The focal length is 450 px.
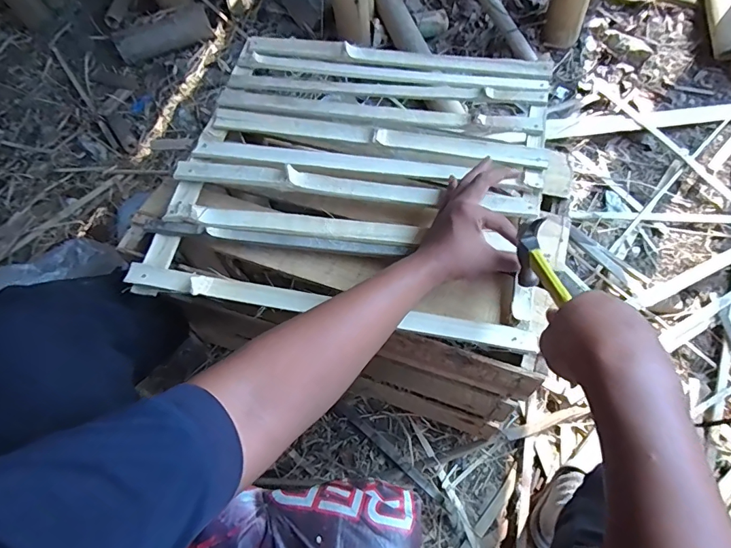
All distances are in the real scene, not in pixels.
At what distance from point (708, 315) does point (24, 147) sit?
5.323 feet

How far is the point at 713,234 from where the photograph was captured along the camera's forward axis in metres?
0.949

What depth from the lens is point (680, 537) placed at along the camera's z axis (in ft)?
0.714

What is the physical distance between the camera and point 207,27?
126.6cm

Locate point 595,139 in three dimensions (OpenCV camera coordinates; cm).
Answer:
(57.5, -33.5, 109.6)

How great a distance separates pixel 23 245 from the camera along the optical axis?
978mm

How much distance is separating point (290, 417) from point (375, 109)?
0.508 metres

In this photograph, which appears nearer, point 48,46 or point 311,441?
point 311,441

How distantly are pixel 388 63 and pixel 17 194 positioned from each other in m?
0.921

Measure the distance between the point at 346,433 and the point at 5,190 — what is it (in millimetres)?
972

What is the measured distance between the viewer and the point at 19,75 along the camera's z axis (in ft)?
4.175

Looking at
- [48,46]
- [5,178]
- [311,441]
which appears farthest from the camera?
[48,46]

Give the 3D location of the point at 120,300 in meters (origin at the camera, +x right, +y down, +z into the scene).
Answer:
(-0.297, 0.033, 0.549)

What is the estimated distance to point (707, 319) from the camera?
0.858 m

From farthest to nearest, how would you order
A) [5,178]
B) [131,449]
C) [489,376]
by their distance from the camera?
[5,178] > [489,376] > [131,449]

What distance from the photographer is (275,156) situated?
637mm

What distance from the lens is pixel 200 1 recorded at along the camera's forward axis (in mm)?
1250

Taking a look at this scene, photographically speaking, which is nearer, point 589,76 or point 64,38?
point 589,76

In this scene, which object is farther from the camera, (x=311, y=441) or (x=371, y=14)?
(x=371, y=14)

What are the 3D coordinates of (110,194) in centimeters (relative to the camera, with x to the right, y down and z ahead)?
(-59.2, -18.6, 105.3)

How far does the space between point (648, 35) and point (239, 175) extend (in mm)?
1227

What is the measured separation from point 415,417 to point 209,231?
0.501m

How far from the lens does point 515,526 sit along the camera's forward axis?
0.747 metres
